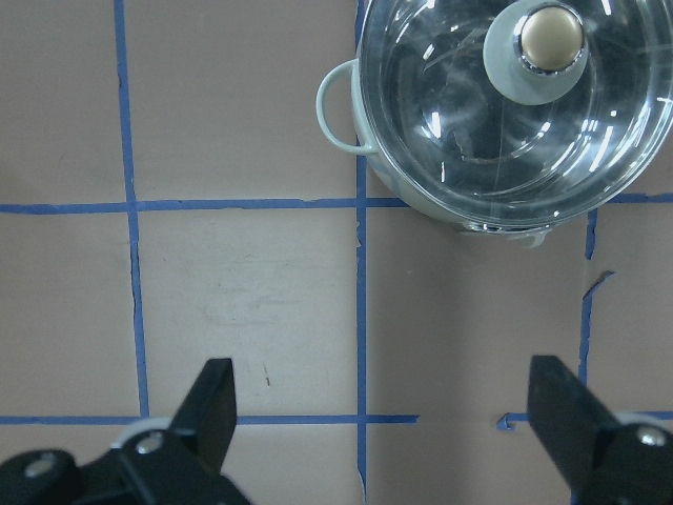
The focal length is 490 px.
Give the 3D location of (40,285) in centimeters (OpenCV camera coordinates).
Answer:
(-32.4, 3.7, 52.2)

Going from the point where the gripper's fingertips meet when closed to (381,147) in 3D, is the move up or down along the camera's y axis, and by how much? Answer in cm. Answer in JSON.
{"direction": "up", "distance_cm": 11.6}

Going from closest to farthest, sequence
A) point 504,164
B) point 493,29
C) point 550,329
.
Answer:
point 493,29
point 504,164
point 550,329

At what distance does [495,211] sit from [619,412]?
31.9cm

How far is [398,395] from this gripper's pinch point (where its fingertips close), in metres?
0.395

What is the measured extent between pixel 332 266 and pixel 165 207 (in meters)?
0.184

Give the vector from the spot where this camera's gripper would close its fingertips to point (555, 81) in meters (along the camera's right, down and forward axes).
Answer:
(0.125, -0.148, 0.159)

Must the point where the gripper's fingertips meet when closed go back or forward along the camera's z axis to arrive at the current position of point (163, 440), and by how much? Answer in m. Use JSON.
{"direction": "back", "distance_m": 0.058}

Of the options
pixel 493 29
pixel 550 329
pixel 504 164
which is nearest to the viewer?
pixel 493 29

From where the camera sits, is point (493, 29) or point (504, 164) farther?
point (504, 164)

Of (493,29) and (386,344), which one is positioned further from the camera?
(386,344)

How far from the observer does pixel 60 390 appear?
537 millimetres

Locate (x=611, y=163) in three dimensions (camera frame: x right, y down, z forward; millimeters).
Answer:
(208, -68, 384)

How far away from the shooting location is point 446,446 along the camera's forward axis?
1.774 feet

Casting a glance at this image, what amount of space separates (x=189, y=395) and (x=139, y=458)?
28 mm

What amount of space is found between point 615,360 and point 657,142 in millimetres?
264

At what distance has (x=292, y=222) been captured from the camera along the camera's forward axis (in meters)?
0.512

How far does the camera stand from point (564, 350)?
0.526 meters

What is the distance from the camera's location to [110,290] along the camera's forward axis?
1.713ft

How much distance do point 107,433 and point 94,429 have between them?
0.052 feet

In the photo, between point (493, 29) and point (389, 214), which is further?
point (389, 214)

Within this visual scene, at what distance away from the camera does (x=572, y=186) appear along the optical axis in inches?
15.22

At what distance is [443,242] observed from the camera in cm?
51.3

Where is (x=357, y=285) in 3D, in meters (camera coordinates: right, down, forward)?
(0.013, 0.037, 0.520)

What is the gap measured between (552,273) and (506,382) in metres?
0.127

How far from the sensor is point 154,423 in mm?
542

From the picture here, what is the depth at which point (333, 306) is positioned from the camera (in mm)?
523
